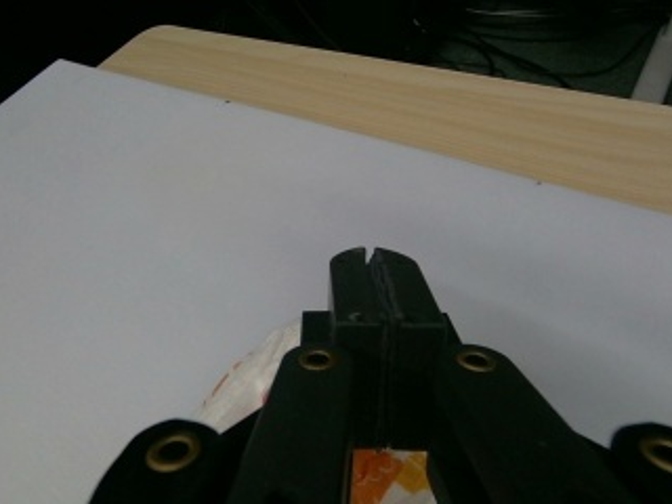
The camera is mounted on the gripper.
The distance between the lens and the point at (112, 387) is 19.3 cm.
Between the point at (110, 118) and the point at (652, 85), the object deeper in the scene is the point at (652, 85).
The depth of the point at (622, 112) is 26.2 cm.
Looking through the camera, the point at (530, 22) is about 135.1 cm away.
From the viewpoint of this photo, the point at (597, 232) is 19.5 cm away.
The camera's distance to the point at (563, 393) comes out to 16.0 cm.
